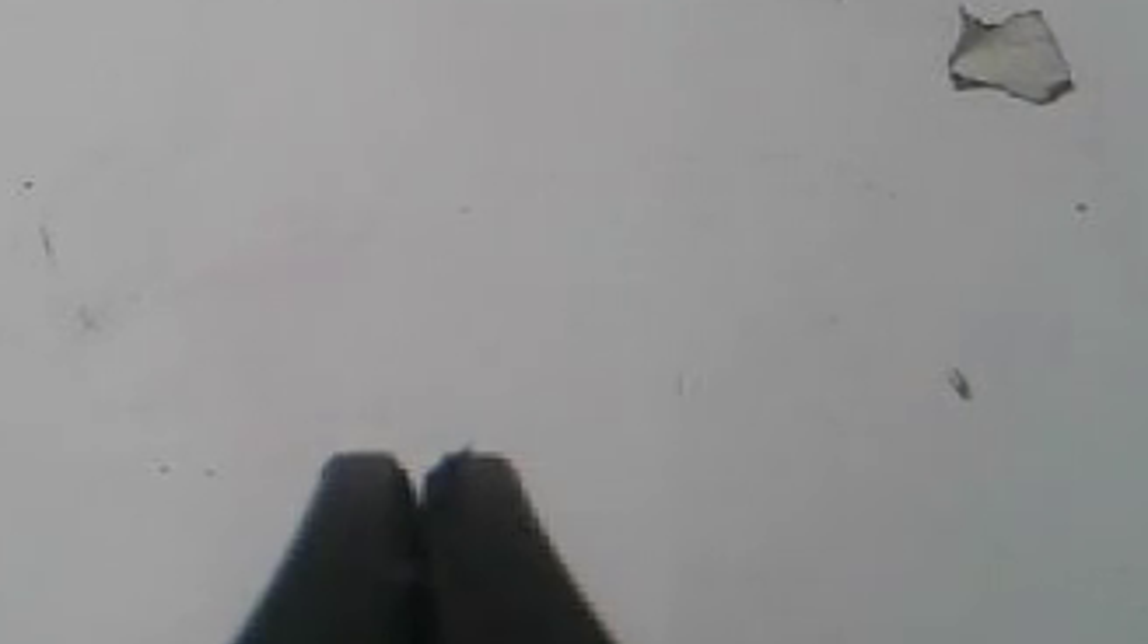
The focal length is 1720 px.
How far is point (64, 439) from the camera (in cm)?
24.8
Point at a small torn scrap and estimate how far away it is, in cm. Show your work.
Position in the image: (1009, 57)
Opposite edges: (953, 53), (1062, 59)
Apparent span = sqrt((1062 - 953)^2 + (59 - 53)^2) = 109 px
Real span ≈ 1.8 cm
Distance = focal length * real span / apparent span = 1720 * 1.8 / 109 = 28.4 cm
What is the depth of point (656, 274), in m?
0.267
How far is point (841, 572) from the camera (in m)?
0.234
